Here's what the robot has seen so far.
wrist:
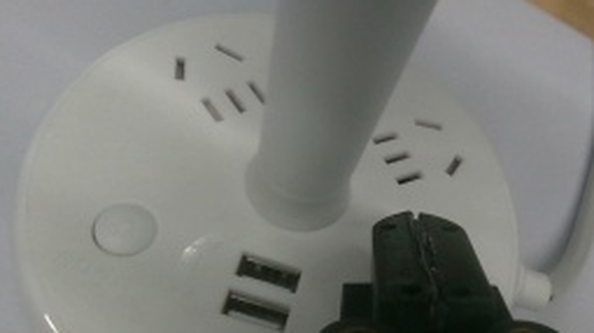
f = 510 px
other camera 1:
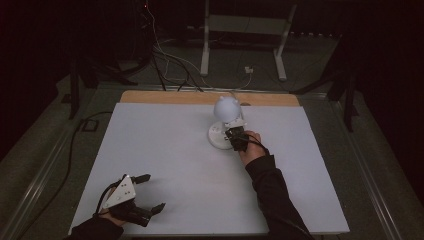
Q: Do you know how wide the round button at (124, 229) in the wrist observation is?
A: around 0.5 in
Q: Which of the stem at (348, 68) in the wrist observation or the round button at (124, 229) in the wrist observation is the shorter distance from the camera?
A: the stem
